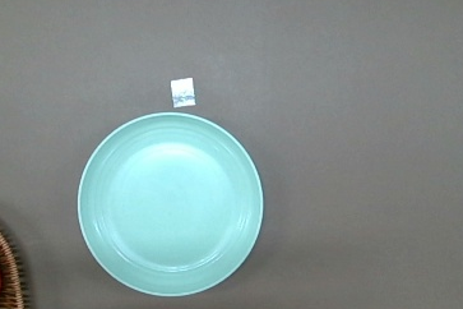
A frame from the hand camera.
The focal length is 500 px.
Q: need width of the plate at (171, 190)
Use cm.
A: 19.9
